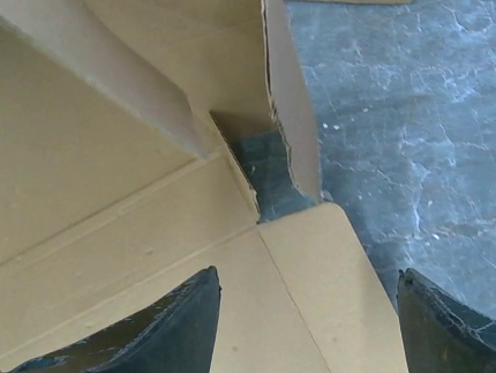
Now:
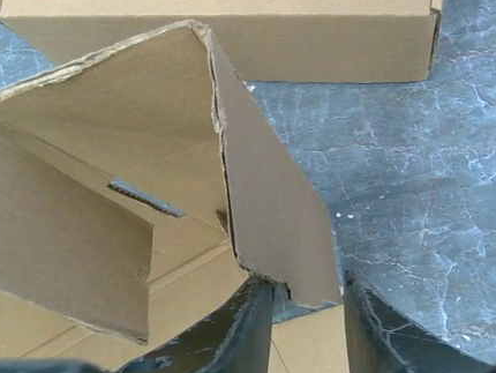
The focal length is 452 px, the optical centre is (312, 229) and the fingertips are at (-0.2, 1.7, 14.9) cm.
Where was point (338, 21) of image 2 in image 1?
out of view
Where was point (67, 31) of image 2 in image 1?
out of view
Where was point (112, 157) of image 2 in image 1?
[143, 35]
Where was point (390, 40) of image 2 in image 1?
out of view
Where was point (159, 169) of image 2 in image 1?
[179, 54]
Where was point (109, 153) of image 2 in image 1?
[141, 29]
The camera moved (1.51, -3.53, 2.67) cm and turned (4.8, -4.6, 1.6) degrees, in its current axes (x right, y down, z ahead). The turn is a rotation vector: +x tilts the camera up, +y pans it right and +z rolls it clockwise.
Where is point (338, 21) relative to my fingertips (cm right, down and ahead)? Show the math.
In image 1: out of view, so can't triangulate
Depth ≈ 23.2 cm
Right of the camera = (x - centre x) * depth / focal length = (338 - 312) * 23.2 / 452 = 1.3 cm
Down from the camera = (y - centre y) * depth / focal length = (21 - 229) * 23.2 / 452 = -10.7 cm
From the fingertips = (right, down, depth) - fingertips = (1.3, -10.7, 23.2) - (-0.2, 1.7, 14.9) = (1.5, -12.4, 8.3) cm
Would closing now pinch that exact spot? no
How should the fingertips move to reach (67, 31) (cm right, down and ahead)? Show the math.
In image 1: out of view, so can't triangulate
Depth ≈ 26.9 cm
Right of the camera ≈ -14.8 cm
Down from the camera ≈ -11.9 cm
From the fingertips = (right, down, depth) - fingertips = (-14.8, -11.9, 26.9) - (-0.2, 1.7, 14.9) = (-14.6, -13.6, 12.0) cm
Would closing now pinch that exact spot? no
